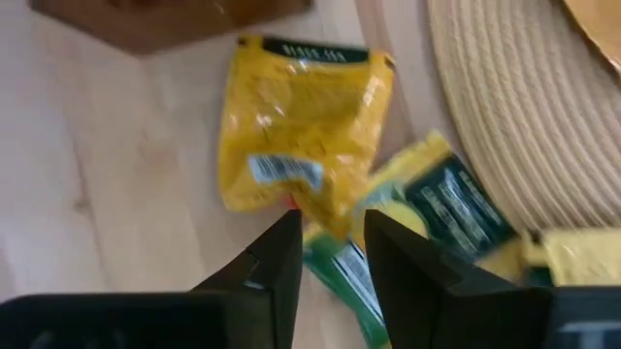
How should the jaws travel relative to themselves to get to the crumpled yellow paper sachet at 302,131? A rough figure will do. It needs 13 millimetres left, 29 millimetres up and 19 millimetres forward.
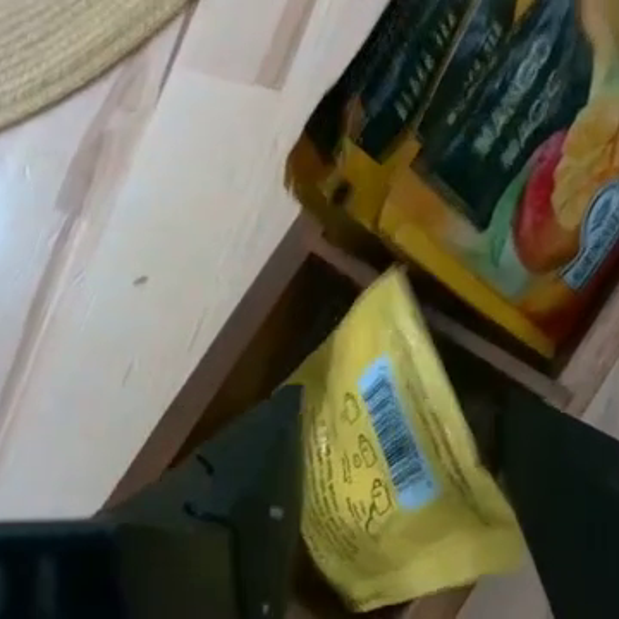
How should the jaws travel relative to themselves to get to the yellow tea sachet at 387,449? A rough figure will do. It needs 5 millimetres left, 5 millimetres down and 6 millimetres back.
